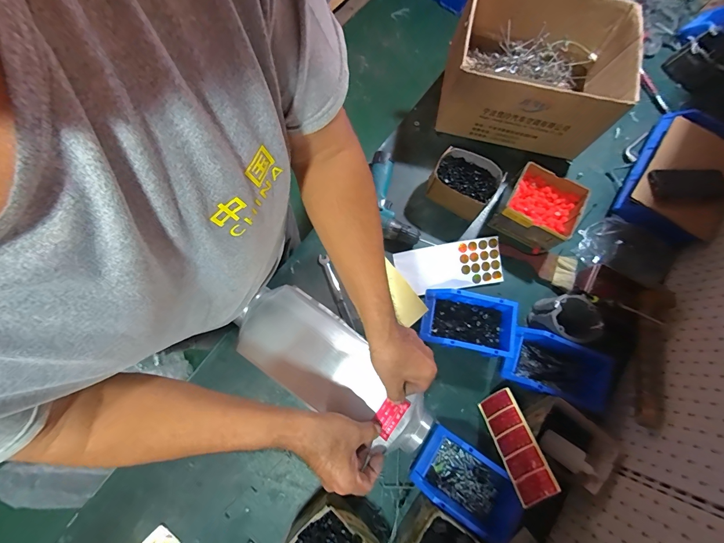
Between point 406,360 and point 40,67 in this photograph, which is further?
point 406,360

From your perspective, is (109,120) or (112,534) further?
(112,534)

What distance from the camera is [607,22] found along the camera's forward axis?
0.744 meters

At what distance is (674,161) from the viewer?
0.797 meters

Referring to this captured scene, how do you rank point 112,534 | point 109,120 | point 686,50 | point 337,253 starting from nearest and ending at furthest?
point 109,120 → point 337,253 → point 112,534 → point 686,50

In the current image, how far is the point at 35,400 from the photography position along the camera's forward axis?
0.768 feet

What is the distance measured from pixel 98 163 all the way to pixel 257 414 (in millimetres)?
312

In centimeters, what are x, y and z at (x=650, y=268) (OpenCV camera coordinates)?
(68.1, -0.6, 76.5)

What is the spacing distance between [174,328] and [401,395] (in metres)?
0.314

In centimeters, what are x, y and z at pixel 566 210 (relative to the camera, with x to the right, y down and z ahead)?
(46.5, -13.8, 73.7)

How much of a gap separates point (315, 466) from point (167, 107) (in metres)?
0.395

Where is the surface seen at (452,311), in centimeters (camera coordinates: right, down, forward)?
(19.9, 8.7, 71.1)

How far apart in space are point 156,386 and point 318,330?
0.225m

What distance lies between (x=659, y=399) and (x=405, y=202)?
625 mm

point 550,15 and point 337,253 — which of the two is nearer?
point 337,253

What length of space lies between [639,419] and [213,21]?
0.781 metres

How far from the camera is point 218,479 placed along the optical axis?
62.6 centimetres

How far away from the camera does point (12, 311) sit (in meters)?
0.166

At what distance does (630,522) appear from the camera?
51.0 cm

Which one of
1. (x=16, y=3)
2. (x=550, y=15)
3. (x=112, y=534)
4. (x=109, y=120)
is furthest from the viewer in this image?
(x=550, y=15)

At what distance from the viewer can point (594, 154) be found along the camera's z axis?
2.863 ft

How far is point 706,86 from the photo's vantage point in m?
0.876

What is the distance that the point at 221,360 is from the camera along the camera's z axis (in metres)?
0.690
